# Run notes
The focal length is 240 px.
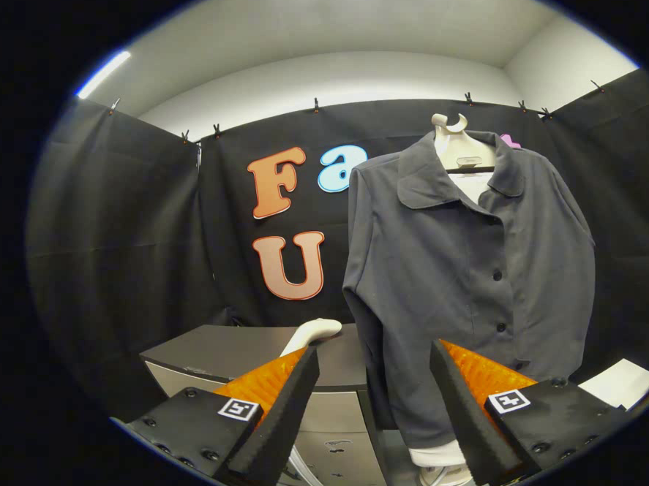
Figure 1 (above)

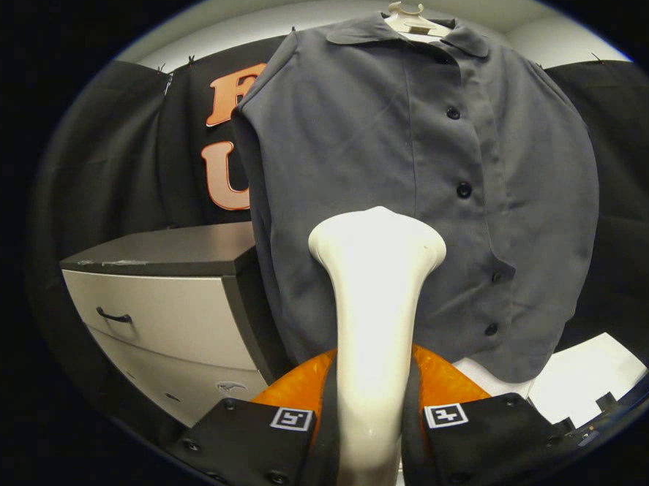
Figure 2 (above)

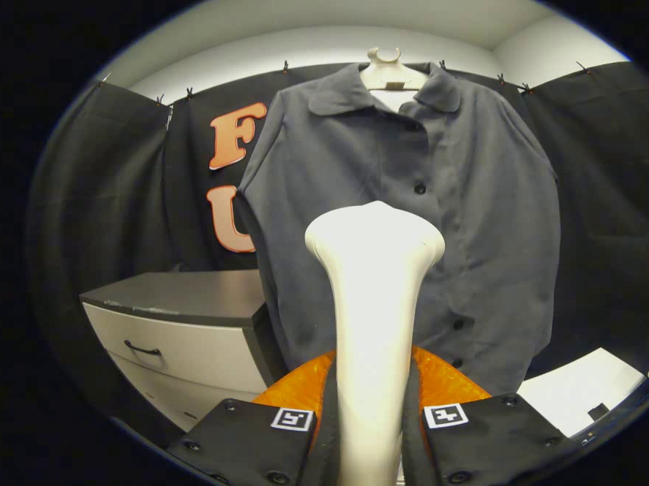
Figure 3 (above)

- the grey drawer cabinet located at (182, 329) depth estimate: 28.7 centimeters
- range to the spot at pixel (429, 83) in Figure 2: 18.3 centimeters
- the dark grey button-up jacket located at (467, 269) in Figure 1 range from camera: 29.4 centimeters
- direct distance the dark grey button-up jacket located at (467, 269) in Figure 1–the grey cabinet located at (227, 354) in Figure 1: 51.3 centimeters
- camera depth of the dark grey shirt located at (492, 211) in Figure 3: 25.0 centimeters
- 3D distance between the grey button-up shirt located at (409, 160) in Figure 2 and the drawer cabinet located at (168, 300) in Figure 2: 31.4 centimeters
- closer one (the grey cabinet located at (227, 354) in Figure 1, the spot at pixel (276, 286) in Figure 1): the grey cabinet located at (227, 354) in Figure 1
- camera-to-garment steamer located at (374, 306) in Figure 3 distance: 11.1 centimeters
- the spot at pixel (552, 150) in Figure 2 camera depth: 16.4 centimeters
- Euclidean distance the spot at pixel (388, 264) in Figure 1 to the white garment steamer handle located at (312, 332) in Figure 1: 28.1 centimeters
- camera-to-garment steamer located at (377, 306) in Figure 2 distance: 11.1 centimeters
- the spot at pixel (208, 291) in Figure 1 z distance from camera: 106.1 centimeters
